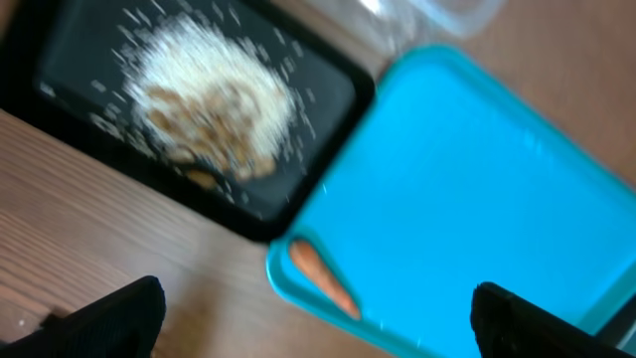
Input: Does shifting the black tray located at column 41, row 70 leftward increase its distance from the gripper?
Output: yes
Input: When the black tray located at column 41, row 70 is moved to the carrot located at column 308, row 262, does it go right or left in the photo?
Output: right
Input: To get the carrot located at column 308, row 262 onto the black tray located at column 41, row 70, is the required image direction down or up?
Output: up
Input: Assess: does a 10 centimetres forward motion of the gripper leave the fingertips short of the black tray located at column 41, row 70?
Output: yes
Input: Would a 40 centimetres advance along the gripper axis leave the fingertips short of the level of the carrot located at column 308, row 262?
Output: no
